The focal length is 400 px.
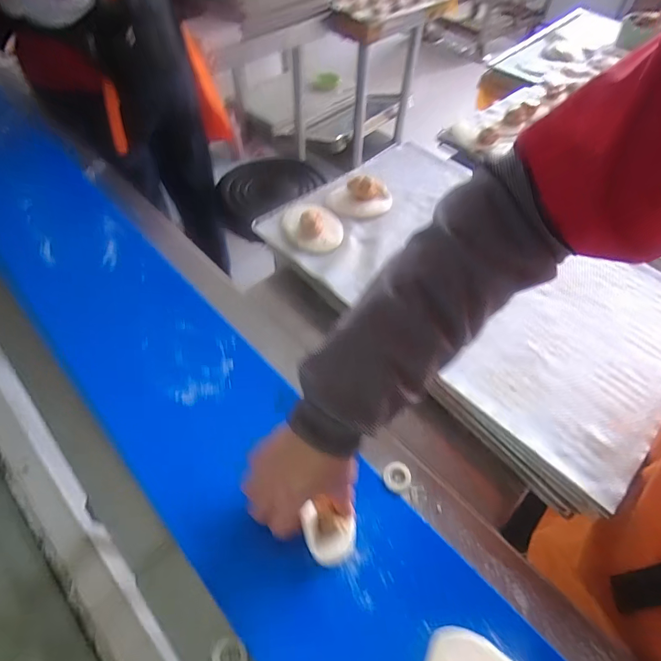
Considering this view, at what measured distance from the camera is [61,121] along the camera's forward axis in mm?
948

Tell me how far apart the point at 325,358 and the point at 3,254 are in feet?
1.983

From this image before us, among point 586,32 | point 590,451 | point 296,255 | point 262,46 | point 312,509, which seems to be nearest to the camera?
point 312,509

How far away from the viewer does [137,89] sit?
0.898m

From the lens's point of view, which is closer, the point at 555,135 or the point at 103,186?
the point at 555,135

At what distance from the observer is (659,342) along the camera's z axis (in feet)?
1.771

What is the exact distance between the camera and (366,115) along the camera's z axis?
1.896m

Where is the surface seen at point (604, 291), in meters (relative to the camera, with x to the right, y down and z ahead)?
(0.393, -0.056, 0.572)

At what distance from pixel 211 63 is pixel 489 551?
1646mm

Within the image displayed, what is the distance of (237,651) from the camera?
1.166 ft

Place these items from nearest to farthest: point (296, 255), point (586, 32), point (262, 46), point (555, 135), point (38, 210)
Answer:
point (555, 135), point (296, 255), point (38, 210), point (586, 32), point (262, 46)

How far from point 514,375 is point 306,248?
34.5cm

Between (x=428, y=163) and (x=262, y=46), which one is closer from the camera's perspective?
(x=428, y=163)

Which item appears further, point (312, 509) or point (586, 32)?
point (586, 32)

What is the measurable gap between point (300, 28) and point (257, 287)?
1178 millimetres

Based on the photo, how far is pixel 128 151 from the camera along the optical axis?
3.326 feet

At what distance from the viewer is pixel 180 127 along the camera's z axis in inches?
40.87

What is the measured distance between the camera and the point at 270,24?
3.969ft

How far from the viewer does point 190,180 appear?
1184 millimetres

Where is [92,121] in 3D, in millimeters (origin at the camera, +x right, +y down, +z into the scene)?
(-569, -499, 954)

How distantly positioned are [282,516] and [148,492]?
16.8 centimetres

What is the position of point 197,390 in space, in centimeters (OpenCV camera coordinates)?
(-16.9, 7.6, 50.6)

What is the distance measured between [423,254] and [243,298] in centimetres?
35.8
